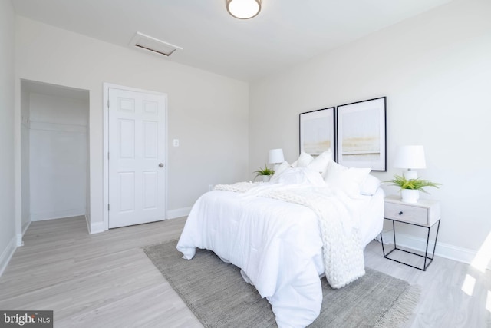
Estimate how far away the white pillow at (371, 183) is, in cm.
236.9
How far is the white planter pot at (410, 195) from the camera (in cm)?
215.4
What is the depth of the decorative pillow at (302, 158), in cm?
309.6
